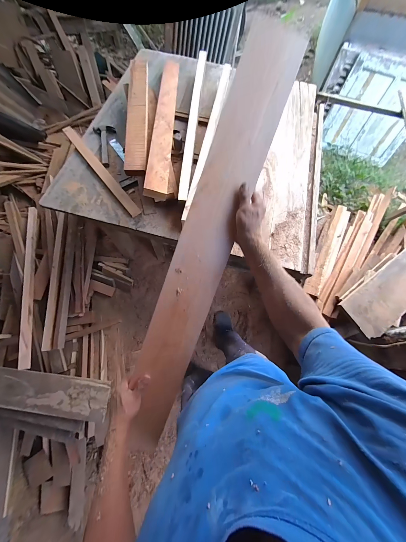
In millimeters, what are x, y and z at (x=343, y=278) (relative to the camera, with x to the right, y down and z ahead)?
(692, 38, 988)

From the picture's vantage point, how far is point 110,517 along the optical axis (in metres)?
0.354

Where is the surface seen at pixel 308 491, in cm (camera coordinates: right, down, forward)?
(7.9, 16.6, 15.1)

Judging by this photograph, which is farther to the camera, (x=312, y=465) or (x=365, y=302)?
(x=365, y=302)

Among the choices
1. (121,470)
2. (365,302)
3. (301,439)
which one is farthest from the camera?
(365,302)

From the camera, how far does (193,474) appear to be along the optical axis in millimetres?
218

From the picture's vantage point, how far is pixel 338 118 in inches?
79.73

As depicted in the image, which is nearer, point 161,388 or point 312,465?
point 312,465

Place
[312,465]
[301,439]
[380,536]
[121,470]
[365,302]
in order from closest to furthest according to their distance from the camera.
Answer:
[380,536] → [312,465] → [301,439] → [121,470] → [365,302]

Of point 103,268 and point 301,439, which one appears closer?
point 301,439

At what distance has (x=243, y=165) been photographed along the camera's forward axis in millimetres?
451

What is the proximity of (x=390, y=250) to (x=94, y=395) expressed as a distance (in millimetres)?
1774

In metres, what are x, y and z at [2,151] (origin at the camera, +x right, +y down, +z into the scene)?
(-1.595, -0.953, 1.591)

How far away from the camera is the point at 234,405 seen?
0.299 meters

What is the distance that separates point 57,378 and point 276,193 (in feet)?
5.024

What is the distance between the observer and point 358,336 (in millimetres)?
883

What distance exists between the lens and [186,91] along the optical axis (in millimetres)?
1202

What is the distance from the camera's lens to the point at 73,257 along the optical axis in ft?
3.976

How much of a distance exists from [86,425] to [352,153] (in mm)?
3246

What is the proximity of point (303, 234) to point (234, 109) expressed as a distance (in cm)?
62.3

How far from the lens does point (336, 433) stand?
17.8cm

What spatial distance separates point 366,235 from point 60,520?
260.1 centimetres

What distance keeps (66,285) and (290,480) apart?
132.5 centimetres
